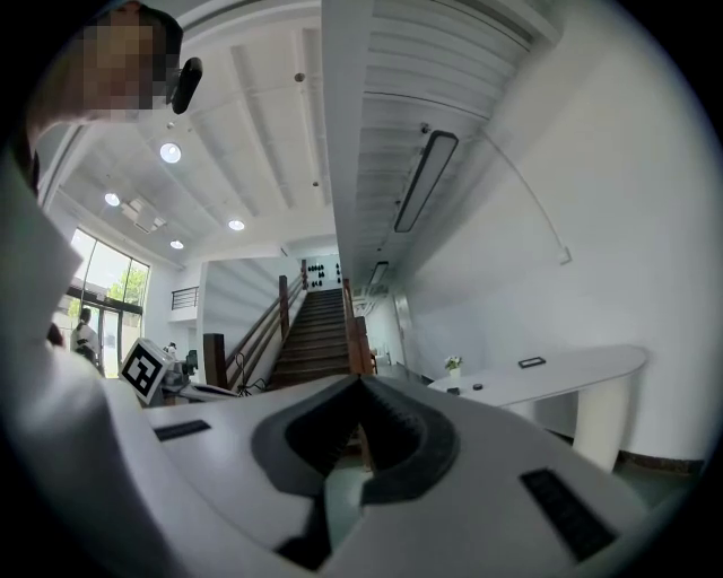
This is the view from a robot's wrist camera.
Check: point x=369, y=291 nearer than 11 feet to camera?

no

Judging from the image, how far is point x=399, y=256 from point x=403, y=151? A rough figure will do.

8 feet

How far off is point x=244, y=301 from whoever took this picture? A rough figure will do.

7 feet

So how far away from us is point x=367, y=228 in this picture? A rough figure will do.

8 feet

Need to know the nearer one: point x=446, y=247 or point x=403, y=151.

point x=403, y=151

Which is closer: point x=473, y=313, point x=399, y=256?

point x=473, y=313

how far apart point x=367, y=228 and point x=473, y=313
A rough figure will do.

6 feet

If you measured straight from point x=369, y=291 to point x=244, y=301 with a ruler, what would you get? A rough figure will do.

12 feet

